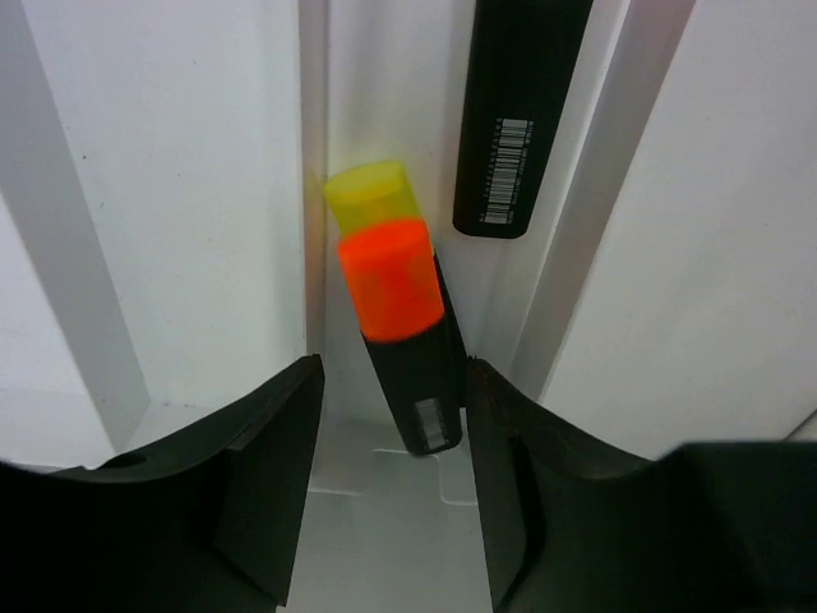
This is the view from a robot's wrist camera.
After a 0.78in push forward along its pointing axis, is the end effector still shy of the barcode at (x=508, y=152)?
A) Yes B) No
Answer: A)
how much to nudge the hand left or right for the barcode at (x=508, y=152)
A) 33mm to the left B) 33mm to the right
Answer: B)
